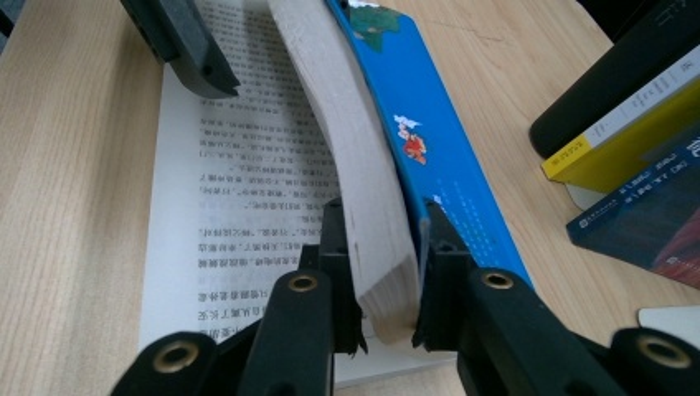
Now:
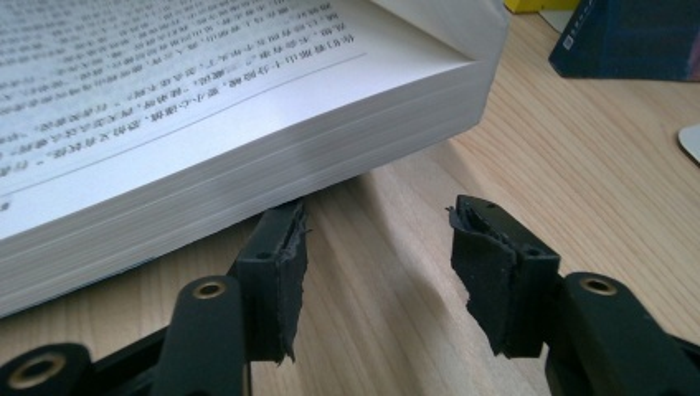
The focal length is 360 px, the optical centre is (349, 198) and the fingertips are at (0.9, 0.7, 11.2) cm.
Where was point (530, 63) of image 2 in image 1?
[554, 226]
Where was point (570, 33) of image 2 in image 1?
[586, 218]
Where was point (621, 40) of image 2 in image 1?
[618, 235]
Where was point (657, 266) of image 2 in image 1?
out of view
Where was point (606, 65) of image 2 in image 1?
[604, 245]
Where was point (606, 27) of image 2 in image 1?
[612, 226]
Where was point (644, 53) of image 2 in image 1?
[630, 246]
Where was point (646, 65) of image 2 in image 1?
[628, 253]
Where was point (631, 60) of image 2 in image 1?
[620, 247]
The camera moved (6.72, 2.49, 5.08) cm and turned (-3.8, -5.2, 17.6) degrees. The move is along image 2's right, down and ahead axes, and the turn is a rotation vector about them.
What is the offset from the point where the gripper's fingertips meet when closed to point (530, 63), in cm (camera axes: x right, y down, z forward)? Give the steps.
Same point in image 1: (554, 226)
Lens distortion: small
Corrected for the turn = (554, 226) rotated by (3.8, 5.2, -17.6) degrees = (595, 131)
Disparity in y = 131 - 63 = 68 px
Pixels from centre = 131 - 198 = -67 px
Depth = (focal length * move down - pixels from centre * move ahead) / disparity = (360 * 2.49 - (-67) * 5.08) / 68 = (896.4 - (-340.36)) / 68 = 1236.76 / 68 = 18.2 cm
Right of the camera ~ 9.3 cm
Down from the camera ~ -6.9 cm
Offset = (right, down, depth) - fingertips = (9.3, -6.9, 18.2) - (0.9, 0.7, 11.2) = (8.4, -7.6, 7.0) cm
Would closing now pinch that exact spot? no
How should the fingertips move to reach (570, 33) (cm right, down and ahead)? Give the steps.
Same point in image 1: (586, 218)
Lens distortion: small
Corrected for the turn = (586, 218) rotated by (3.8, 5.2, -17.6) degrees = (628, 112)
Disparity in y = 112 - 33 = 79 px
Pixels from centre = 112 - 198 = -86 px
Depth = (focal length * move down - pixels from centre * move ahead) / disparity = (360 * 2.49 - (-86) * 5.08) / 79 = (896.4 - (-436.88)) / 79 = 1333.28 / 79 = 16.9 cm
Right of the camera = (x - centre x) * depth / focal length = (570 - 349) * 16.9 / 360 = 10.4 cm
Down from the camera = (y - centre y) * depth / focal length = (33 - 198) * 16.9 / 360 = -7.7 cm
Offset = (right, down, depth) - fingertips = (10.4, -7.7, 16.9) - (0.9, 0.7, 11.2) = (9.5, -8.4, 5.7) cm
Would closing now pinch that exact spot? no
